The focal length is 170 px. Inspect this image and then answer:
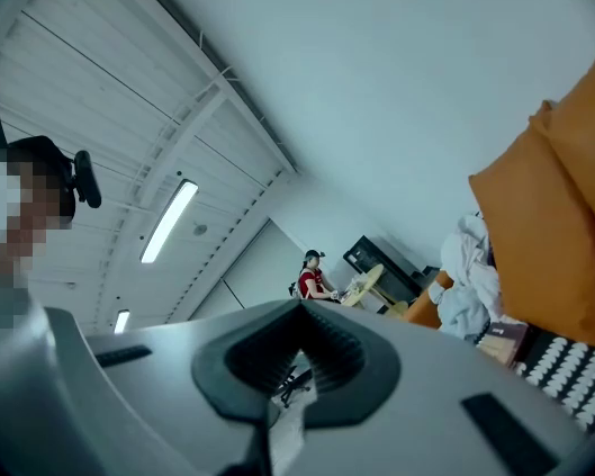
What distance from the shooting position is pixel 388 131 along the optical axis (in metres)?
0.625

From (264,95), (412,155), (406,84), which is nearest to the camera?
(406,84)

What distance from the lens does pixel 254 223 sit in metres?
2.968

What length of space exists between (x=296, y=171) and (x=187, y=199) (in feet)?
6.225

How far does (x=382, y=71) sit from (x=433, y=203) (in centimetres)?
76.5

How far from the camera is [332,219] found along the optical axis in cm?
257.3

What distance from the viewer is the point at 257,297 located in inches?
118.24

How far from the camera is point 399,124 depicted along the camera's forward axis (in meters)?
0.536

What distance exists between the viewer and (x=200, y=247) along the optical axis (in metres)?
2.708

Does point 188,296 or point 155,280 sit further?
point 188,296

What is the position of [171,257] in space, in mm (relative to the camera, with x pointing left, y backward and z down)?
(1948, -2321, 339)

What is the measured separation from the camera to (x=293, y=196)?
282.9 centimetres

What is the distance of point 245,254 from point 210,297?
4.141ft

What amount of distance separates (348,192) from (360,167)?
86.2cm

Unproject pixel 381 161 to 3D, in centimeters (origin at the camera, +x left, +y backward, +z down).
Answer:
(-51.3, -89.4, -45.4)

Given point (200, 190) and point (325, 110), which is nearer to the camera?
point (325, 110)

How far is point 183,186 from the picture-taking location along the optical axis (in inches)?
54.54

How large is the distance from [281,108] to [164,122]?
109.0 centimetres

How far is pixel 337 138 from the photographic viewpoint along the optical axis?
104.2 centimetres

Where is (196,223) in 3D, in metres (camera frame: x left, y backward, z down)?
(1.261, -1.942, -0.159)

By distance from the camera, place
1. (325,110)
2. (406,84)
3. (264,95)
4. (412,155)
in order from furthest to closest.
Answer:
(264,95)
(325,110)
(412,155)
(406,84)

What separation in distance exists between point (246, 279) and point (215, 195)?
5.395 ft

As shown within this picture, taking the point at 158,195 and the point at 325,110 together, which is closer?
the point at 325,110
